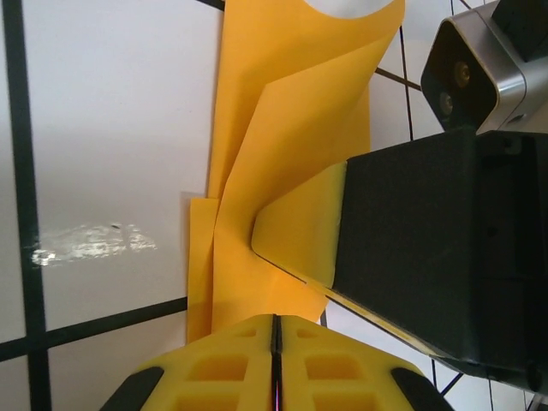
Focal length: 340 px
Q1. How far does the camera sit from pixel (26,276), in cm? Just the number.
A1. 7.7

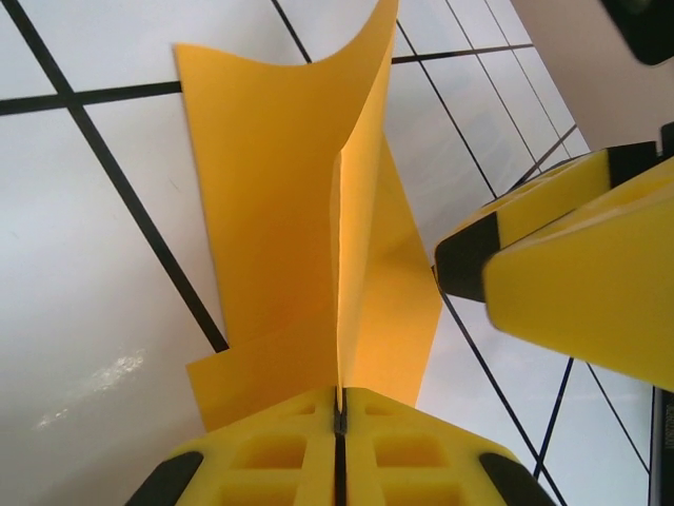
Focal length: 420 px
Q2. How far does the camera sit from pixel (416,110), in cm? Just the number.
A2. 22.3

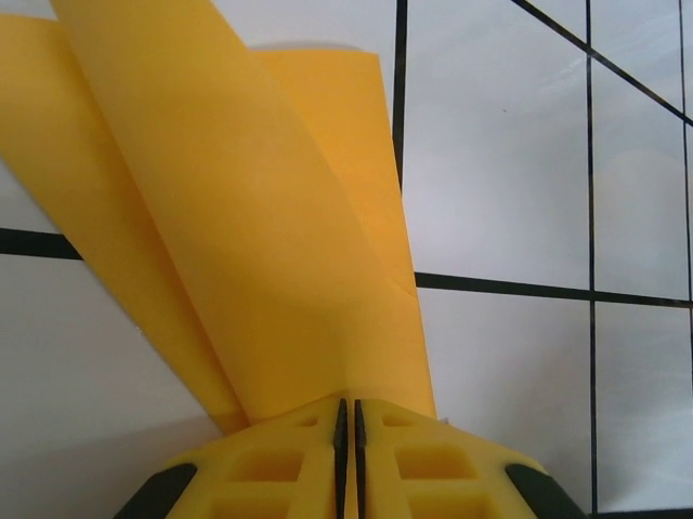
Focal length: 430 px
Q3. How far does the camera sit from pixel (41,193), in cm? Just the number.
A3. 6.8

